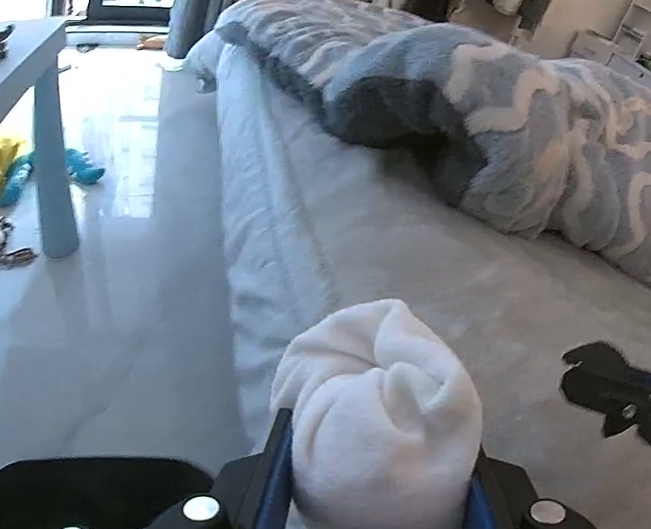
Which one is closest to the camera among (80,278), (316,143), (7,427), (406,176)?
(406,176)

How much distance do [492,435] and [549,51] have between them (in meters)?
2.602

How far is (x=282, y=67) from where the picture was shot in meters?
0.510

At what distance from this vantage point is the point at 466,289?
12.19 inches

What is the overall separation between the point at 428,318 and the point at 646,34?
2.694m

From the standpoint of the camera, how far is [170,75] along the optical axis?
5.309 feet

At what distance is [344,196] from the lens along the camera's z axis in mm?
381

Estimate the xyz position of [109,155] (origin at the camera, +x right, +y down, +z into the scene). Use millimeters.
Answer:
(-581, -299, 1115)

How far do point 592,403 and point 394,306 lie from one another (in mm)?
125

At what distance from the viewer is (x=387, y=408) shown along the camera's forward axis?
0.315ft

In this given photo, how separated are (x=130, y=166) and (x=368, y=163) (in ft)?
2.944

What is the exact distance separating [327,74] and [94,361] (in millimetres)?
565

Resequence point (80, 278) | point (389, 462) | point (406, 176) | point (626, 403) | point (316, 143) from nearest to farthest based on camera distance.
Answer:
1. point (389, 462)
2. point (626, 403)
3. point (406, 176)
4. point (316, 143)
5. point (80, 278)

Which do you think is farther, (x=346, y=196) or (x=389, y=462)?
(x=346, y=196)

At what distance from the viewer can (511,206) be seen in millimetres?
367

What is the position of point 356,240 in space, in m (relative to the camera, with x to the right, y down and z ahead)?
(0.023, -0.018, 0.342)

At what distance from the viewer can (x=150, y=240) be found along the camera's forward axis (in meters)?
0.920

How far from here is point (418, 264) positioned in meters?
0.321

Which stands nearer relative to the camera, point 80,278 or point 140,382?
point 140,382

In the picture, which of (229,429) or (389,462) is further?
(229,429)

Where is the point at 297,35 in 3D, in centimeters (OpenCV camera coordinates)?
(-4.1, -29.2, 53.5)

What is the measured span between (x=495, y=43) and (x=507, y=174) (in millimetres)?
115

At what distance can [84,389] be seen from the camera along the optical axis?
637mm
